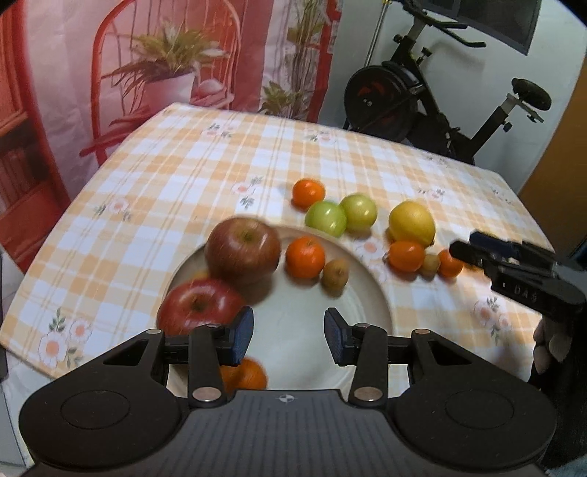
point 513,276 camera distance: 6.0 in
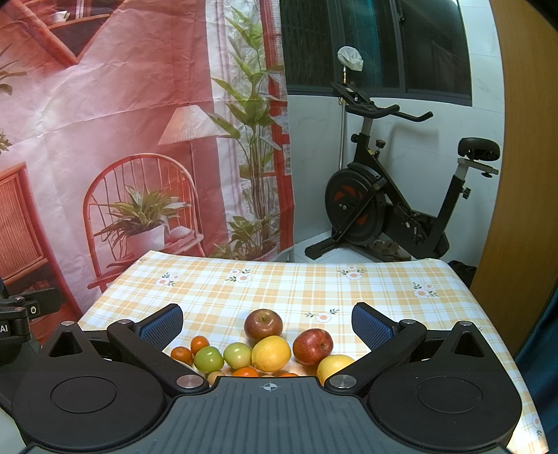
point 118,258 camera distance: 29.6 in
